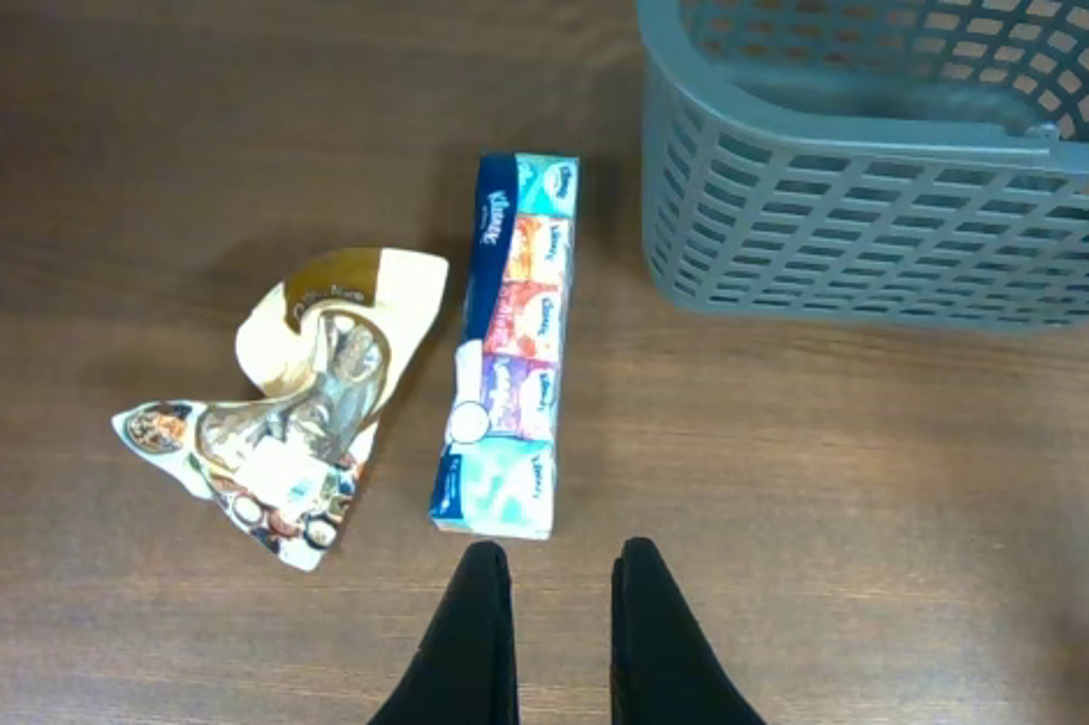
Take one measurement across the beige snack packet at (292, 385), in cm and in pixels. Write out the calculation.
True size ≈ 19.0 cm
Edges: (209, 498), (392, 250)
Apparent size = sqrt((392 - 209)^2 + (498 - 250)^2) = 308 px
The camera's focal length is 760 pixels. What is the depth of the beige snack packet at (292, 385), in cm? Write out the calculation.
Distance = focal length * true size / apparent size = 760 * 19.0 / 308 = 46.9 cm
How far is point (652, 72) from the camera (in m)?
0.356
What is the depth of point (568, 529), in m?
0.501
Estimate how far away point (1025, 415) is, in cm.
56.9
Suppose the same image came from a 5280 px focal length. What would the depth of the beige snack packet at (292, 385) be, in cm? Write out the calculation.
Distance = focal length * true size / apparent size = 5280 * 19.0 / 308 = 325.7 cm
